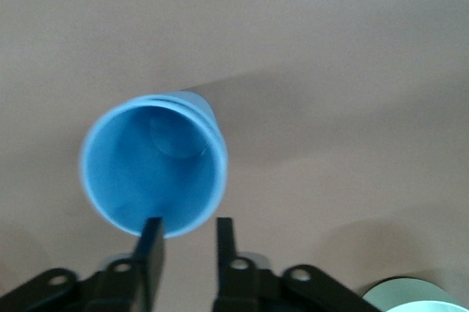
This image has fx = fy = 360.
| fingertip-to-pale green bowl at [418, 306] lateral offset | right 190mm |
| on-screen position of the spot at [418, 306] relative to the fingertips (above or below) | below |
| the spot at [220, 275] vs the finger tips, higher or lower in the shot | lower |
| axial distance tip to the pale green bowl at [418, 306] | 125mm |
